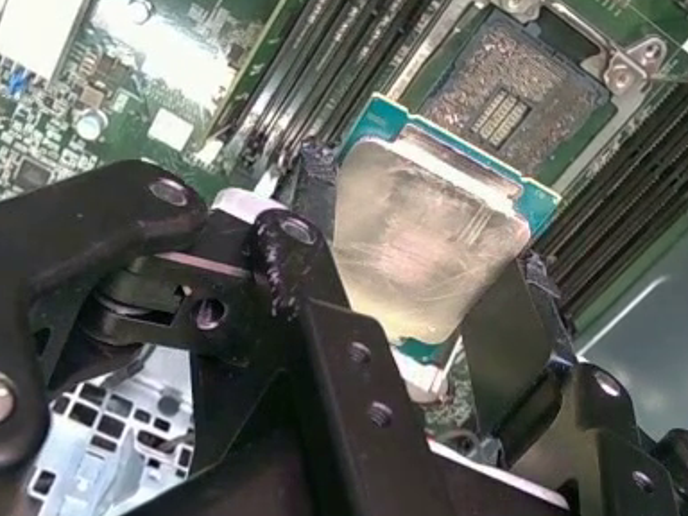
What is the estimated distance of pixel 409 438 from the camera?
77 mm

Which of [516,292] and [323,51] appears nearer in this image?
[516,292]

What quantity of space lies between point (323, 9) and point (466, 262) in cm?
11.9

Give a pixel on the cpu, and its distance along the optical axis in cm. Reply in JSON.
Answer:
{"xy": [425, 240], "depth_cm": 14.7}

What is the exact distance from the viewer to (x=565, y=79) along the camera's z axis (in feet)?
0.786

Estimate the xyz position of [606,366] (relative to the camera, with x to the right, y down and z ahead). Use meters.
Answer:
(0.105, 0.043, 0.281)

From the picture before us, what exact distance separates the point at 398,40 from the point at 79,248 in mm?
173

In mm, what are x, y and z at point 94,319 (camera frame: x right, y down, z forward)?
(-34, 8, 98)

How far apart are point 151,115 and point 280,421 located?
0.191 m

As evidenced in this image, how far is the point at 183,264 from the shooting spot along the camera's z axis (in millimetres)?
102

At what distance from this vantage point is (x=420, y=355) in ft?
0.545

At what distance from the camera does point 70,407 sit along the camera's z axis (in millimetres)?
316

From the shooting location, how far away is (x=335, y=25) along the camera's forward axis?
233 mm

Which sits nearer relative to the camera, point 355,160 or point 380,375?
point 380,375

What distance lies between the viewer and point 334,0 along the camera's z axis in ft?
0.750

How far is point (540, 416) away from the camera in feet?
0.391

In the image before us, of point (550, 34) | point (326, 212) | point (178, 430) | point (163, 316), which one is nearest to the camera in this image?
point (163, 316)

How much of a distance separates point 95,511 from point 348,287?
0.173 meters
